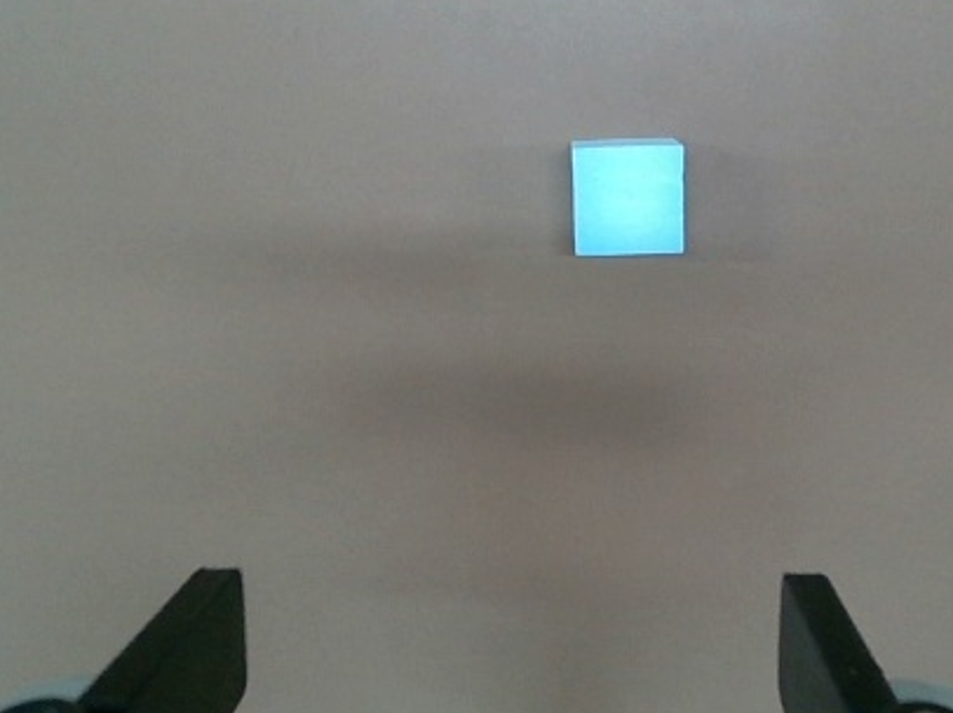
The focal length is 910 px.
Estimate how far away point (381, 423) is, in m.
0.58
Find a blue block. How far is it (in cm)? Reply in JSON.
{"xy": [630, 198], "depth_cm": 50.2}
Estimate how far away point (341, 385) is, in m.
0.58
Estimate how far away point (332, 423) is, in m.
0.58
